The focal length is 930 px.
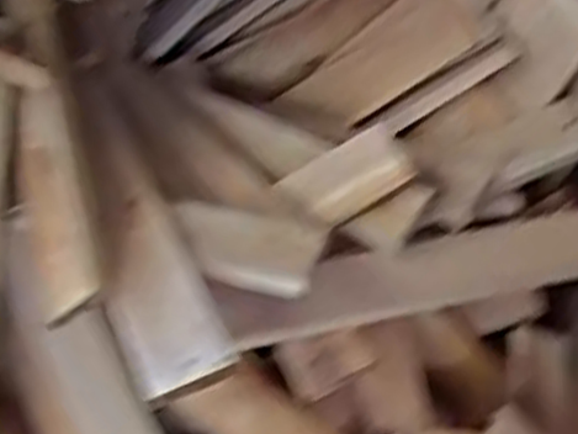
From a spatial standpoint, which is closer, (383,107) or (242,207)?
(242,207)

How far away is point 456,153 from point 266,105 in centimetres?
25.5

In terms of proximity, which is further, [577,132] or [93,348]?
[577,132]

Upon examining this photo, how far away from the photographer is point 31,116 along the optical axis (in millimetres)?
908

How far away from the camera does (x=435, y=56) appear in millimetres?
1126

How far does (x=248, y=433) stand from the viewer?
0.918 m

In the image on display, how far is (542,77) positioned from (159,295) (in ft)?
1.805

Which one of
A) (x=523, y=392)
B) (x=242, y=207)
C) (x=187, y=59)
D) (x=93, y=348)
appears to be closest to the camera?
(x=93, y=348)

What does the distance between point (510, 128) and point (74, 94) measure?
1.604ft

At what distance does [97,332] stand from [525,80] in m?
0.582

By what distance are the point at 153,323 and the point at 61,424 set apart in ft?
0.517

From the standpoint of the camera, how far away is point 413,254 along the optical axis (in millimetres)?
956

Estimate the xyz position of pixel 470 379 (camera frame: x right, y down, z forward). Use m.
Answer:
(0.209, 0.188, 1.086)

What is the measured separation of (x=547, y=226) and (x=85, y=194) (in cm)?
49.6

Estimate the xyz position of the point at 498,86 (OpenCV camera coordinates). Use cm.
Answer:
(24.2, -15.0, 109.8)

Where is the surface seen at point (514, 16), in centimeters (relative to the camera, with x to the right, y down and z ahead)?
(26.3, -23.4, 111.3)

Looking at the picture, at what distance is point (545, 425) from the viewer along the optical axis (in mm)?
1034

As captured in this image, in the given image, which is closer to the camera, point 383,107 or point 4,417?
point 4,417

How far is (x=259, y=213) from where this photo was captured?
0.942 metres

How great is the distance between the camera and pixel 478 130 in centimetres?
107.8

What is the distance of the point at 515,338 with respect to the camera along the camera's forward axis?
3.575 feet

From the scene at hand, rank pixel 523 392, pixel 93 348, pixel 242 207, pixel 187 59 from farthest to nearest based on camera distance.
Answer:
pixel 187 59, pixel 523 392, pixel 242 207, pixel 93 348

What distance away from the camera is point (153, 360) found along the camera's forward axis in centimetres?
76.5
